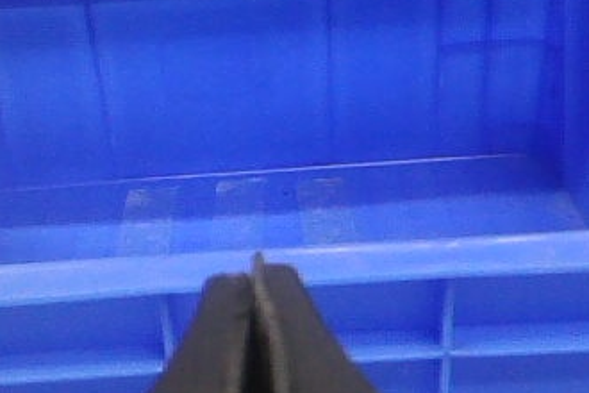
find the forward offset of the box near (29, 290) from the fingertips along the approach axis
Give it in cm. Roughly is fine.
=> 8cm
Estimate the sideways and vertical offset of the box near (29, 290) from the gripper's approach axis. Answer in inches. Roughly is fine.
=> 2in left, 2in down
